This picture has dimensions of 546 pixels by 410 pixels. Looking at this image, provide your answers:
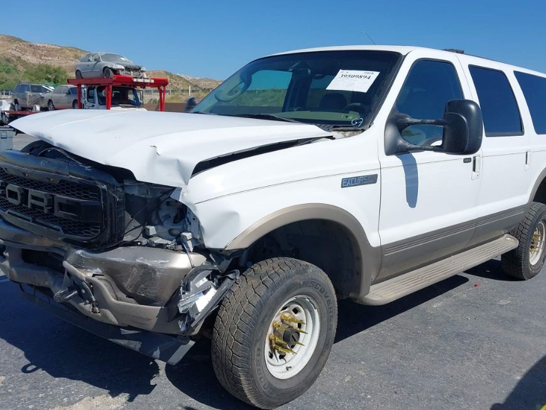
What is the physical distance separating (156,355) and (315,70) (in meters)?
2.54

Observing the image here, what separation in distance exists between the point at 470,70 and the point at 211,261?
3057 millimetres

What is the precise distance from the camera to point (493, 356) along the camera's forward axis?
4058mm

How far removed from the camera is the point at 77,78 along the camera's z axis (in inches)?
1037

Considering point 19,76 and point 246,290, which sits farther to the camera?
point 19,76

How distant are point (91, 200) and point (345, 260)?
1.66 meters

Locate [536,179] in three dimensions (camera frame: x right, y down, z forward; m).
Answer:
(2.69, -0.26, 5.55)

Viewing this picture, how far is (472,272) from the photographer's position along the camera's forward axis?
6.29 meters

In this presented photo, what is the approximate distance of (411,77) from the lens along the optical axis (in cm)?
402

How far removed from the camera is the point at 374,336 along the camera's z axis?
4.35 metres

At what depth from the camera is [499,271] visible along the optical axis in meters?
6.29

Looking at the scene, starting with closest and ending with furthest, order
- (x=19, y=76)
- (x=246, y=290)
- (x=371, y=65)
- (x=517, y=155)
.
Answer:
1. (x=246, y=290)
2. (x=371, y=65)
3. (x=517, y=155)
4. (x=19, y=76)

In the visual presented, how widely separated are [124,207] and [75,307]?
2.16ft

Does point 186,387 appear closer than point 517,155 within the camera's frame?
Yes

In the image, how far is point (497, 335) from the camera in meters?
4.45

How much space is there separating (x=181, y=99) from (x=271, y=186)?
144 ft

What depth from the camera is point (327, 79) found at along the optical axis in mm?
4170

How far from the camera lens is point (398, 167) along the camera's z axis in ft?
12.3

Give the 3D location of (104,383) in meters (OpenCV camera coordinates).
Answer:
(-1.05, 1.12, 3.44)

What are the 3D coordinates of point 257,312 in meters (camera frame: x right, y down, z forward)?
(-0.08, 0.57, 2.92)

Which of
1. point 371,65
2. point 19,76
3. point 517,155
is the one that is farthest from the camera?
point 19,76

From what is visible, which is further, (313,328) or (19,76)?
(19,76)

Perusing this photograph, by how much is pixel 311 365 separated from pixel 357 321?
1.41m
